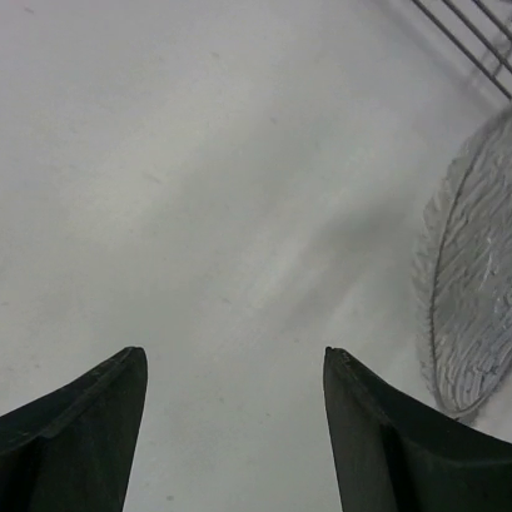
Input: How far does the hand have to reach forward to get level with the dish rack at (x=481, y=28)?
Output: 36.3 centimetres
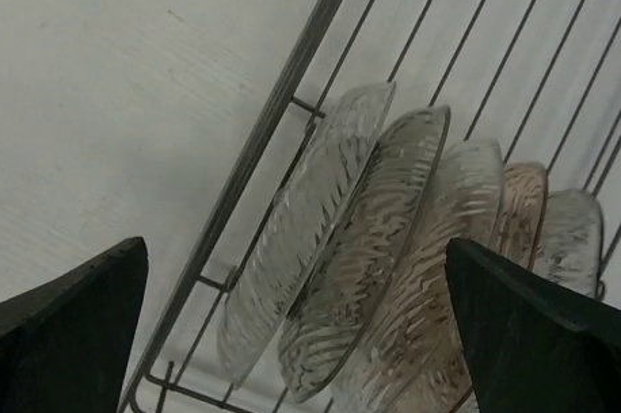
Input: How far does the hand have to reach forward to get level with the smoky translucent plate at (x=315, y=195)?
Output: 4.6 centimetres
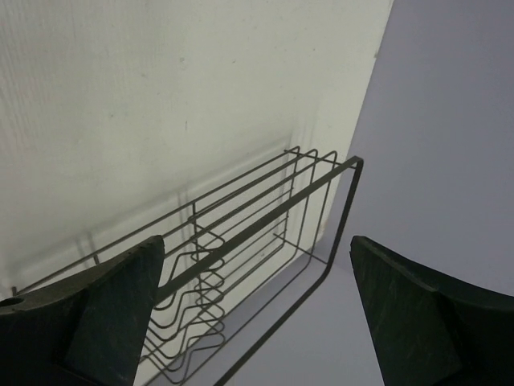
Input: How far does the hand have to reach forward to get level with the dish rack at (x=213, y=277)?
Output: 14.3 centimetres
